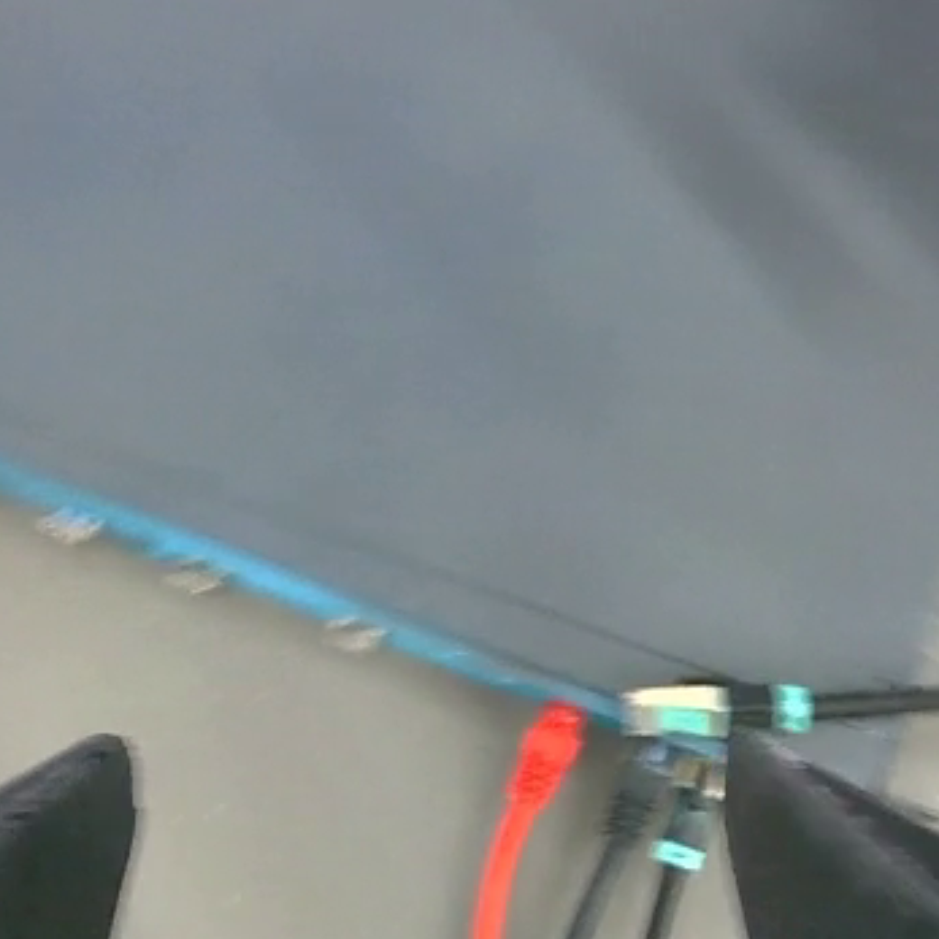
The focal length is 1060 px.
Q1. The black plugs near x=683, y=815, relative to the gripper: left side or right side?
[a] right [b] left
A1. a

Q2. gripper pushed 5 cm where it points... still short of the red plug near x=553, y=748?
[a] Yes [b] No
A2. a

Q3. Does the end effector need a leftward or rightward shift to align with the red plug near x=553, y=748?
[a] left [b] right
A3. b

